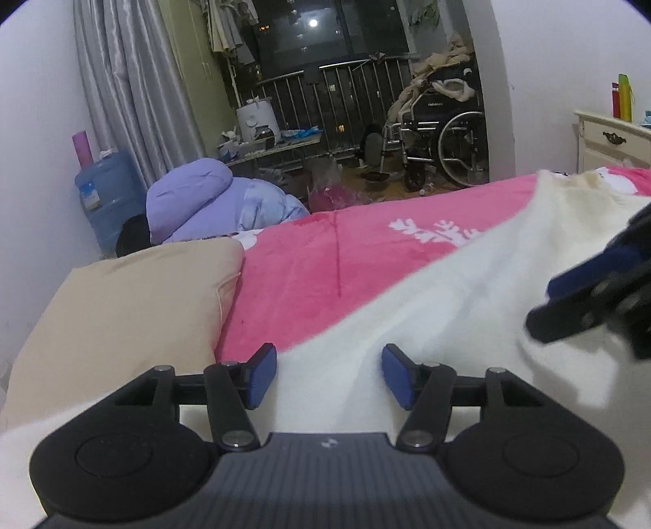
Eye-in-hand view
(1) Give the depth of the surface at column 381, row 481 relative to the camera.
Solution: 48 millimeters, roughly.
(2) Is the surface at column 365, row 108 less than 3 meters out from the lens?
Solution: Yes.
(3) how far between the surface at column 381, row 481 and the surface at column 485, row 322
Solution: About 135 millimeters.
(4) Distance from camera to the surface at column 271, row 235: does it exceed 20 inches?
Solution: No.
